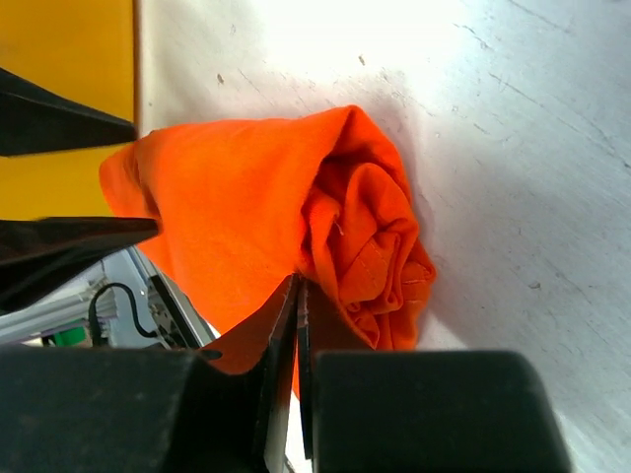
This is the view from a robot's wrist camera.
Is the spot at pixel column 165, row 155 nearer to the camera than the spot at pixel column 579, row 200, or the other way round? The spot at pixel column 579, row 200.
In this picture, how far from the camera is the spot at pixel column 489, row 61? Around 10.5 centimetres.
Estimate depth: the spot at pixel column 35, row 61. Around 24.6 centimetres.
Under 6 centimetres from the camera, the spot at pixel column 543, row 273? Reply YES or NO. NO.
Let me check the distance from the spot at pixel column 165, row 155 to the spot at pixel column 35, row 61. Around 14.9 centimetres.
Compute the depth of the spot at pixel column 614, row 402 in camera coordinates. Around 10.5 centimetres.
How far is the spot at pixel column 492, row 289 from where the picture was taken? Around 12.4 centimetres.
